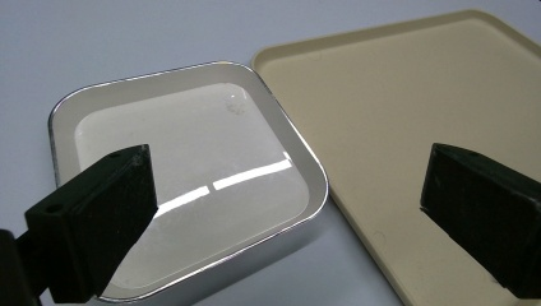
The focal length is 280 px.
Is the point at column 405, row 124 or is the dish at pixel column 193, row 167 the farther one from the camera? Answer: The point at column 405, row 124
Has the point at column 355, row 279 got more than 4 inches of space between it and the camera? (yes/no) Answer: Yes
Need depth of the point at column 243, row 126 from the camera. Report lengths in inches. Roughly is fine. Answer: Around 9 inches
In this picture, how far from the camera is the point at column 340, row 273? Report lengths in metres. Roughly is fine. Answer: Around 0.17 metres
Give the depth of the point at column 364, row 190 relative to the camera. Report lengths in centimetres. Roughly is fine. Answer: Around 20 centimetres
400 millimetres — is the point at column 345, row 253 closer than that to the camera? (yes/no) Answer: Yes
